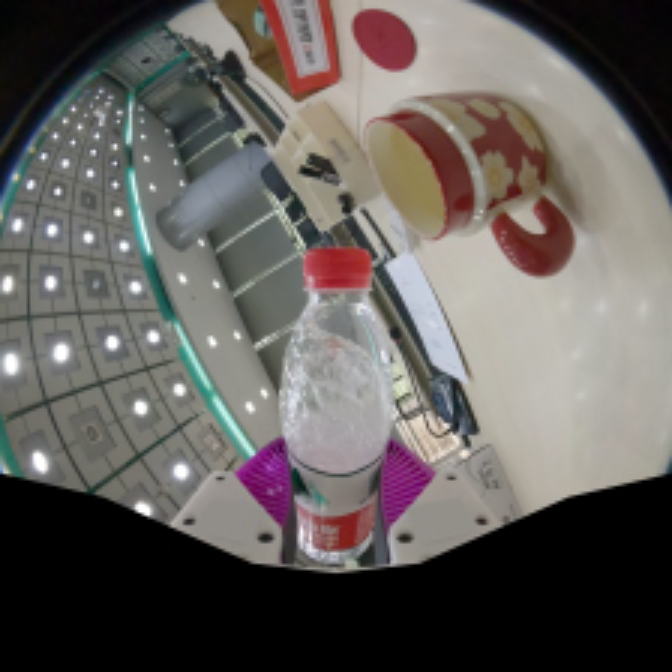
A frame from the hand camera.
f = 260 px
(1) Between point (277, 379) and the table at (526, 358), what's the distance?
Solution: 18 ft
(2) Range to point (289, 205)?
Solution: 17 ft
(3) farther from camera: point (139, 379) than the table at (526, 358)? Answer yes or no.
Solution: yes
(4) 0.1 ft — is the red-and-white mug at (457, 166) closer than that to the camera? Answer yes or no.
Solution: no
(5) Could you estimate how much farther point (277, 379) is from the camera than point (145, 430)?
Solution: 12 ft
